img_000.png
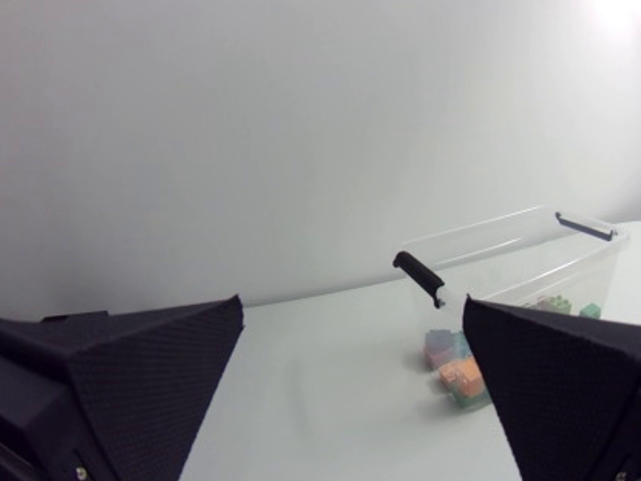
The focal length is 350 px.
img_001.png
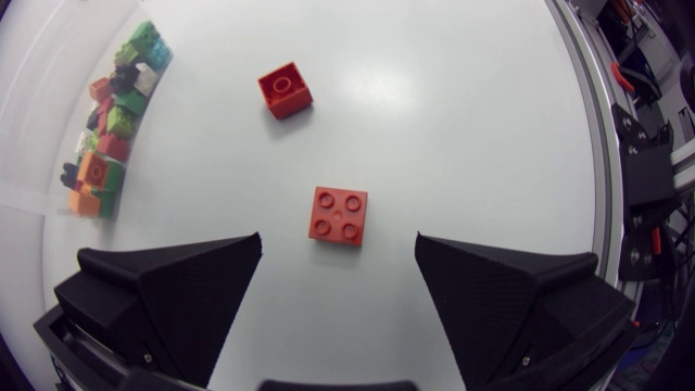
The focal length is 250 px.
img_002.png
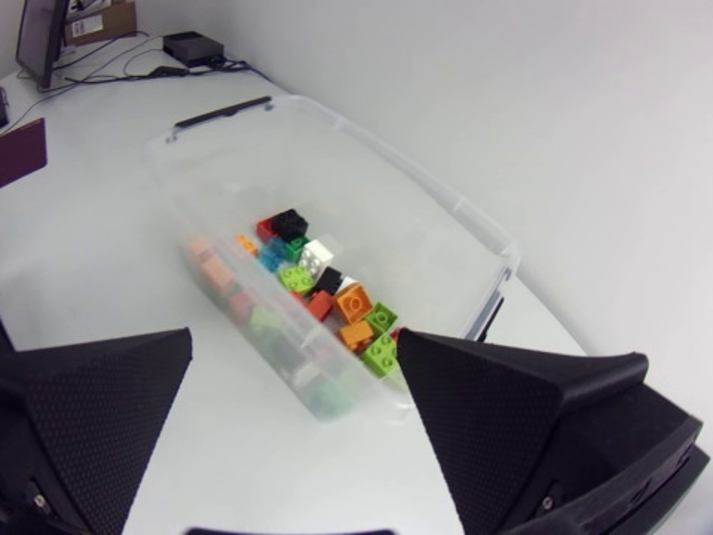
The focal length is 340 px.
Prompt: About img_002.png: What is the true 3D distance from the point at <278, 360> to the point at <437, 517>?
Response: The actual distance between the point at <278, 360> and the point at <437, 517> is close to 231 millimeters.

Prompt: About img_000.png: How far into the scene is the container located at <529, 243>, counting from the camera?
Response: Seen from the camera, the container located at <529, 243> lies at a depth of 482 millimeters.

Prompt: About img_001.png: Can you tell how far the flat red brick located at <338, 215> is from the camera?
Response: The distance from the camera to the flat red brick located at <338, 215> comes out to 143 millimeters.

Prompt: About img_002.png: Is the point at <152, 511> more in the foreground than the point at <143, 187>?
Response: yes

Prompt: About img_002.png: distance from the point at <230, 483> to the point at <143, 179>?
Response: From the point at <230, 483> to the point at <143, 179> it is 441 millimeters.

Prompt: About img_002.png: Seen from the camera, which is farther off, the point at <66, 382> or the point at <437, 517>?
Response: As for the point at <66, 382> and the point at <437, 517>, the farther away is the point at <437, 517>.

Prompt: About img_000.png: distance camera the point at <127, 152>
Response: The distance from the camera to the point at <127, 152> comes out to 657 millimeters.

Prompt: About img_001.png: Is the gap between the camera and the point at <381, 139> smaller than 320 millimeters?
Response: yes

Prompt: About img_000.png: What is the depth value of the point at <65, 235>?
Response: The scene depth at the point at <65, 235> is 706 millimeters.

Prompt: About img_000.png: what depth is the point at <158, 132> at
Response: Looking through the camera, the point at <158, 132> is about 649 millimeters away.

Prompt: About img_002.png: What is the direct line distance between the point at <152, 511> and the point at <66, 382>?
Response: The actual distance between the point at <152, 511> and the point at <66, 382> is close to 280 millimeters.

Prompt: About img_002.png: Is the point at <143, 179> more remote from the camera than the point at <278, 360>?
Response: yes

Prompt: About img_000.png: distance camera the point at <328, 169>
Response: The camera is separated from the point at <328, 169> by 689 millimeters.

